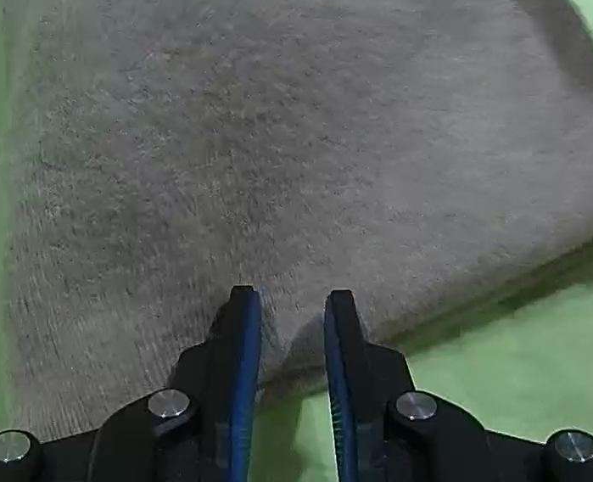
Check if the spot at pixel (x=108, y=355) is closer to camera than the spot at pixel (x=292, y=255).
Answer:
yes
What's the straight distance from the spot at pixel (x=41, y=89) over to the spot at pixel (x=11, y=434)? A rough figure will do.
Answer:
9 centimetres
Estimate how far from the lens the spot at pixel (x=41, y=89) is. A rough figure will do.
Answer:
12 centimetres
